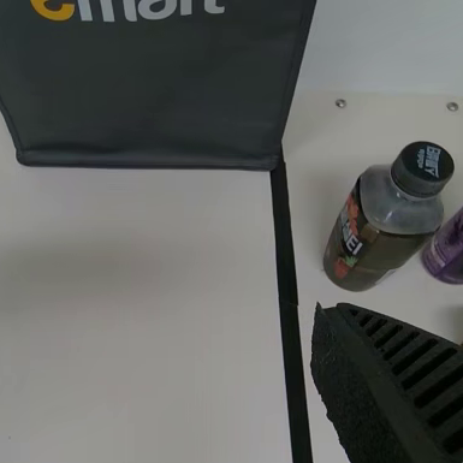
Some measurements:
Input: If a curtain were drawn across the photo starting from the right edge, would the bottle @ [391, 215] be hidden before the centre is?
Output: Yes.
Input: Sliding the bottle @ [391, 215] straight sideways out of the frame, which way is the shorter trip, left or right?
Output: Right.
